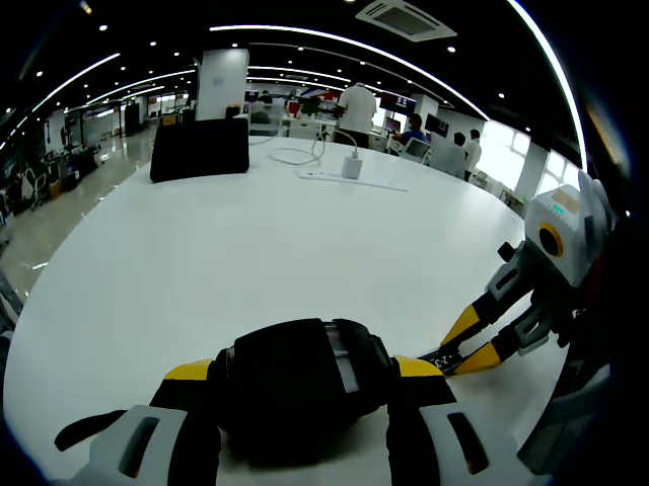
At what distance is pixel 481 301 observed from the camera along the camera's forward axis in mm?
155

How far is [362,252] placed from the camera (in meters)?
0.26

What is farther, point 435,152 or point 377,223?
point 435,152

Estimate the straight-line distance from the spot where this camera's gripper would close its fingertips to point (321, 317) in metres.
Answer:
0.06

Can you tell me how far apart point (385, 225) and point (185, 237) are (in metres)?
0.29

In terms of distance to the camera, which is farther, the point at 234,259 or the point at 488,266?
the point at 488,266

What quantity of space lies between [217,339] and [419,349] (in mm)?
171

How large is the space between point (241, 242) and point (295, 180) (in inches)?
8.75

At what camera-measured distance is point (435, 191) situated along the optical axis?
0.57 meters

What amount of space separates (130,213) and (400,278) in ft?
1.33

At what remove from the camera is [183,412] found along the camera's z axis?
0.05 metres

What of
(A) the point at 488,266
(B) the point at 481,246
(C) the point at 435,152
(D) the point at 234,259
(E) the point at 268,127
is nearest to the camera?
(D) the point at 234,259

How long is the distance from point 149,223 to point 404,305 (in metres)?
0.34

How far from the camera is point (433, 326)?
18.4cm

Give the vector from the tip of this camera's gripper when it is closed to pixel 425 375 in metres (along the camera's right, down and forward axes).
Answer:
(0.048, -0.004, -0.038)

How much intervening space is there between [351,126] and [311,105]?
1135mm

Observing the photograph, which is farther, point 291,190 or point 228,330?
point 291,190

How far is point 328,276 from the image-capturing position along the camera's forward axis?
21.8 cm

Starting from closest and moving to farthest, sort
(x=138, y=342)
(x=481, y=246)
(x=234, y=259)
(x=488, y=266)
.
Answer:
(x=138, y=342), (x=234, y=259), (x=488, y=266), (x=481, y=246)

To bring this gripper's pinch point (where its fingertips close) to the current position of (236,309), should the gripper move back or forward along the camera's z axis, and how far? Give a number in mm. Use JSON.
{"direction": "forward", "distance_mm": 55}

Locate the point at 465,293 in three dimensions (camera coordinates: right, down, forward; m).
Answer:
(0.202, 0.050, 0.230)

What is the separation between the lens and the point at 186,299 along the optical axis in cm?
16.6

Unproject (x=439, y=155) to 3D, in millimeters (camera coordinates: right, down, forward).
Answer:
(1033, -823, 1407)

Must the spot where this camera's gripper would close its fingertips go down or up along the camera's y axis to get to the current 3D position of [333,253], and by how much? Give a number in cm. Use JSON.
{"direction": "up", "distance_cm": 6.1}

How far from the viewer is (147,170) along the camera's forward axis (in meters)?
0.39

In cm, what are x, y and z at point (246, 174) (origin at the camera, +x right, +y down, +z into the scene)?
(-13.6, -16.6, 40.4)

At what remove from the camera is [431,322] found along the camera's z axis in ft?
0.62
